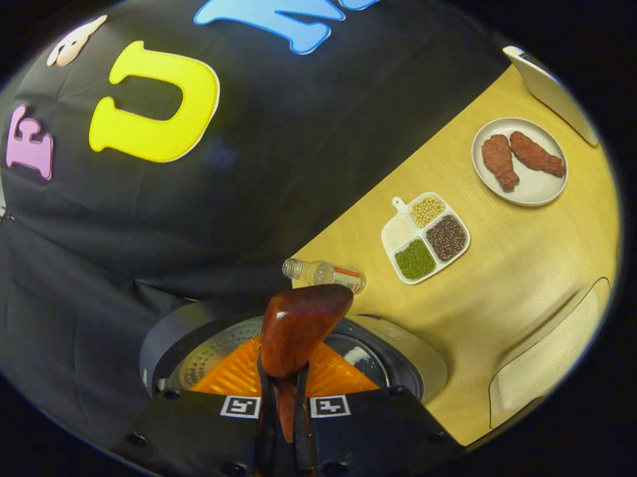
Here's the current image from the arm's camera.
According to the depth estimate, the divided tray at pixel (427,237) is 38 centimeters from the camera.
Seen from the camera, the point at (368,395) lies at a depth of 7 centimeters.
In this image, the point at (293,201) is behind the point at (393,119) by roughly 14 centimeters.
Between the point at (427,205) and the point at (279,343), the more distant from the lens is the point at (427,205).
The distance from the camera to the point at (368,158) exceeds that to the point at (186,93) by 22 centimeters.
